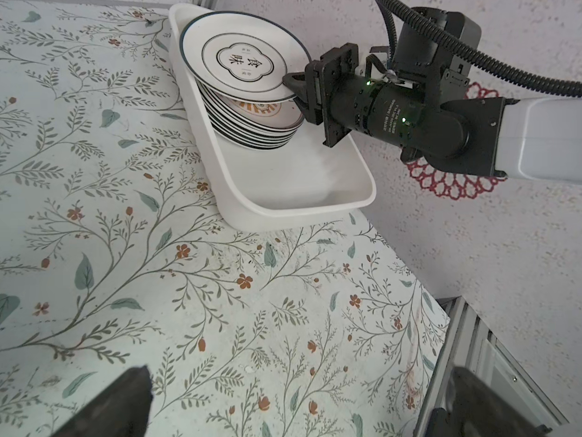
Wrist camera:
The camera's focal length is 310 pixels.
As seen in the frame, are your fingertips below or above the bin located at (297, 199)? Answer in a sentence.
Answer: The fingertips appear below the bin located at (297, 199) in the frame.
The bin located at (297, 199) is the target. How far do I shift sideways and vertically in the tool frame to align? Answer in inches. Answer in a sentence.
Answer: You'd move 0.3 inches to the left and 4.5 inches down.
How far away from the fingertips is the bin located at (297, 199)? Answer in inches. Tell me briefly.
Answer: 14.7 inches.
